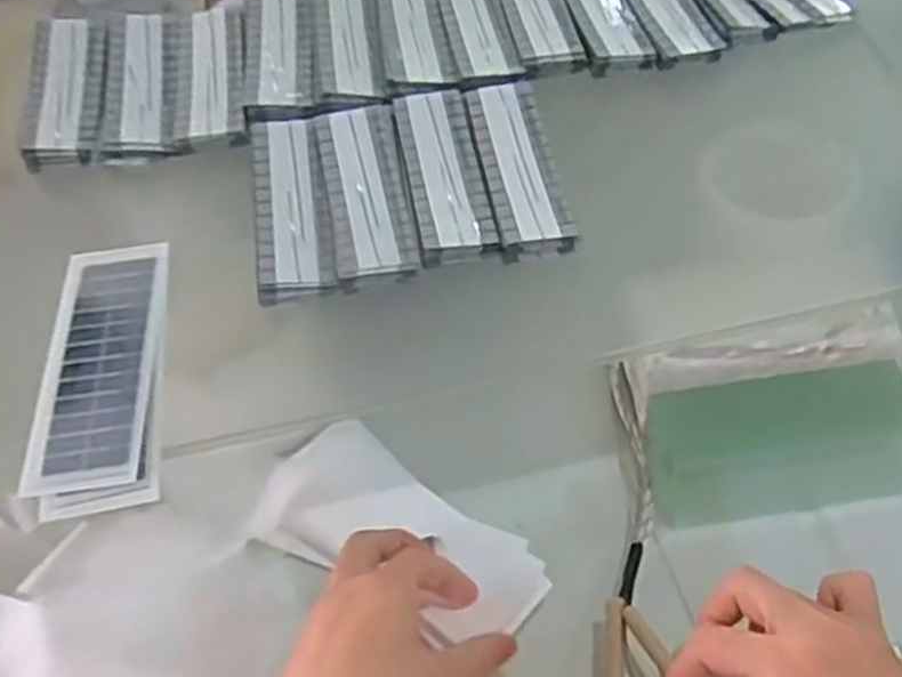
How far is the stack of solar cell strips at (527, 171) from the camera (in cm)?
51.4
